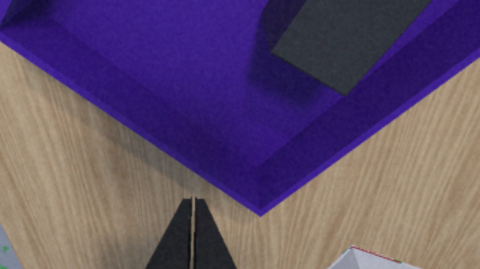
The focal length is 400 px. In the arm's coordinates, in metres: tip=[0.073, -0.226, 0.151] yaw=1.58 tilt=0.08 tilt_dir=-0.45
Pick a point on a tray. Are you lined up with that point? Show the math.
Tray: pixel (207, 51)
Going straight down, the gripper lands at: (204, 75)
Offset right in the picture ≈ 0.001 m
Offset up in the picture ≈ 0.012 m
Picture right, in the arm's axes = (cos(yaw), sin(yaw)) = (cos(1.58), sin(1.58)) = (-0.009, 1.000)
Picture up, in the arm's axes = (-sin(yaw), cos(yaw)) = (-1.000, -0.009)
Move = offset right · picture right + offset up · picture up = 0.001 · (-0.009, 1.000) + 0.012 · (-1.000, -0.009) = (-0.012, 0.001) m
Target = tip + move = (0.073, -0.226) + (-0.012, 0.001) = (0.061, -0.225) m
Distance to move = √((-0.012)² + 0.001²) = 0.012 m
Lined up (within 0.02 m)? 0.012 < 0.02, so yes
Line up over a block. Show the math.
Block: pixel (346, 4)
Going straight down, the gripper lands at: (204, 75)
Offset right in the picture ≈ 0.046 m
Offset up in the picture ≈ 0.050 m
Picture right, in the arm's axes = (cos(yaw), sin(yaw)) = (cos(1.58), sin(1.58)) = (-0.009, 1.000)
Picture up, in the arm's axes = (-sin(yaw), cos(yaw)) = (-1.000, -0.009)
Move = offset right · picture right + offset up · picture up = 0.046 · (-0.009, 1.000) + 0.050 · (-1.000, -0.009) = (-0.050, 0.046) m
Target = tip + move = (0.073, -0.226) + (-0.050, 0.046) = (0.023, -0.180) m
Distance to move = √((-0.050)² + 0.046²) = 0.068 m
Lined up already (within 0.02 m)? 0.068 ≥ 0.02, so no
